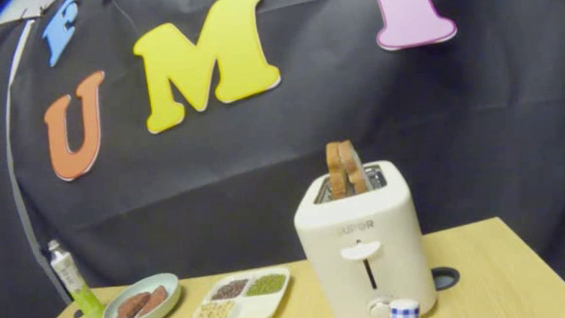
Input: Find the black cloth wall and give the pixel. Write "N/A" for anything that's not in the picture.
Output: (513, 122)
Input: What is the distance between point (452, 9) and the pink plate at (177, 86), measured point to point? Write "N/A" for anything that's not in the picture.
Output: N/A
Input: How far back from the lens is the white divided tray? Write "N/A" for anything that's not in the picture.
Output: 44.4 cm.
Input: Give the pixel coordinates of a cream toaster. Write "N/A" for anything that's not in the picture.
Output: (363, 243)
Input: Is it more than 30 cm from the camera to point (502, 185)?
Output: Yep.
